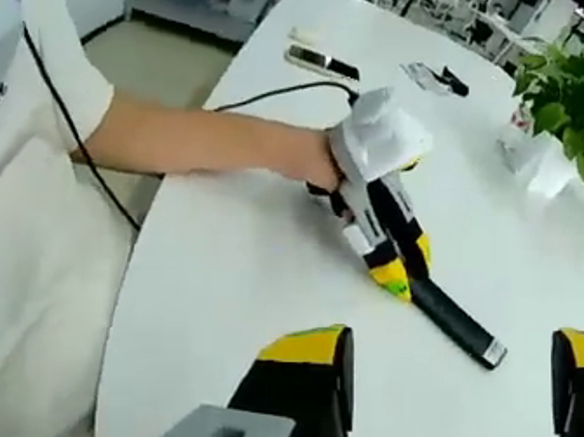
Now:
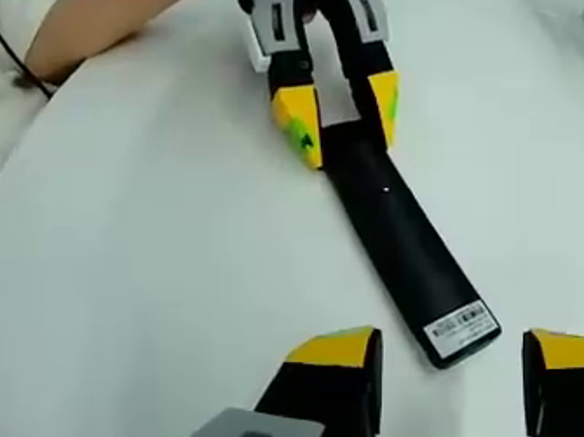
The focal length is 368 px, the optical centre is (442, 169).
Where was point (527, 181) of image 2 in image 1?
[489, 289]
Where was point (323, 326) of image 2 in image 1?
[427, 375]
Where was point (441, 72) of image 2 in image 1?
[428, 215]
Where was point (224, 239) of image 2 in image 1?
[362, 339]
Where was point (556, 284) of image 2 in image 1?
[514, 343]
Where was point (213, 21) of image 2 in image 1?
hidden
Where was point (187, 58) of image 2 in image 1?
[265, 199]
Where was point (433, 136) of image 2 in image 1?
[438, 266]
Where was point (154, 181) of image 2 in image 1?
[300, 307]
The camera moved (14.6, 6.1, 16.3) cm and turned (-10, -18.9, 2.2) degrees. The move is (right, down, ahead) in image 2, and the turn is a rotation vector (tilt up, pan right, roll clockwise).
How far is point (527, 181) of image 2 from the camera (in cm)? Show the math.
In image 1: (489, 289)
Lens distortion: too large to triangulate
Estimated depth ≈ 25.3 cm
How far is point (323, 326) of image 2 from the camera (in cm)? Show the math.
In image 1: (427, 375)
Lens distortion: too large to triangulate
Estimated depth ≈ 14.7 cm
